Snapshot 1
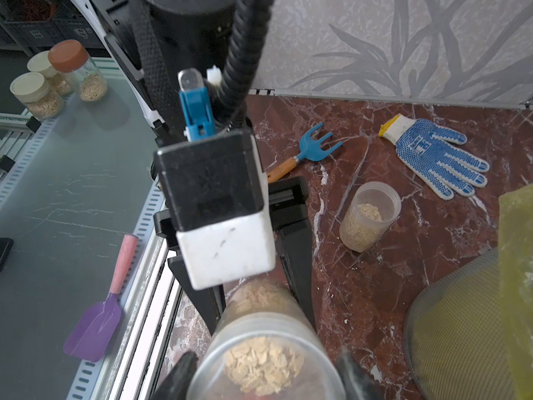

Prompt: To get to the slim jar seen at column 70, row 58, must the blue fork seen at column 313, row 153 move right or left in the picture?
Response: left

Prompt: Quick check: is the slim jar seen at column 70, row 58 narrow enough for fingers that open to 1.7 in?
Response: nope

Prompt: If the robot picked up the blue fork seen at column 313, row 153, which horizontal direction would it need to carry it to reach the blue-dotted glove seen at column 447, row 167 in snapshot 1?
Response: right

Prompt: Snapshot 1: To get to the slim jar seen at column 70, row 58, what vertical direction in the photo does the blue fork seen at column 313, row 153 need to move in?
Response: up

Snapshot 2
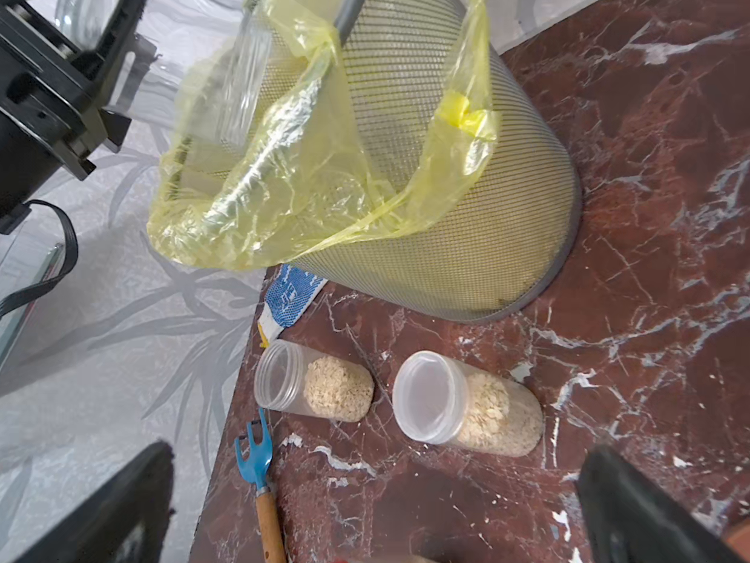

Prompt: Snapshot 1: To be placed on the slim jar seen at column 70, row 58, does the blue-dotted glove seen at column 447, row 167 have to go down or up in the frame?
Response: up

